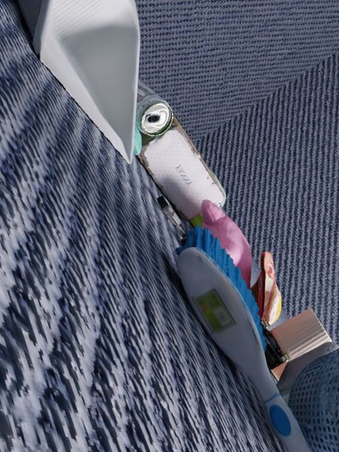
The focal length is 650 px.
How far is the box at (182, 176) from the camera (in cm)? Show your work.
Endpoints: (169, 128), (222, 206)
Actual size ~ 15.4 cm
Size in pixels = sqrt((222 - 169)**2 + (206 - 128)**2) = 94 px
Depth = focal length * actual size / size in pixels = 650 * 15.4 / 94 = 106.5 cm
